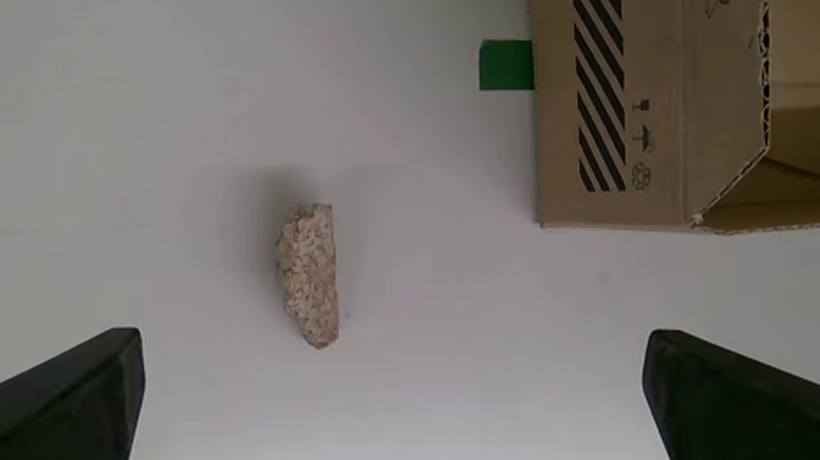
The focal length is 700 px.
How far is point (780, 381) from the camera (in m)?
0.08
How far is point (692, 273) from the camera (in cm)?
38.3
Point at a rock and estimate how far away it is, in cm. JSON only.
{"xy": [304, 251], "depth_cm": 28.9}
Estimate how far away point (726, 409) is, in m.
0.09
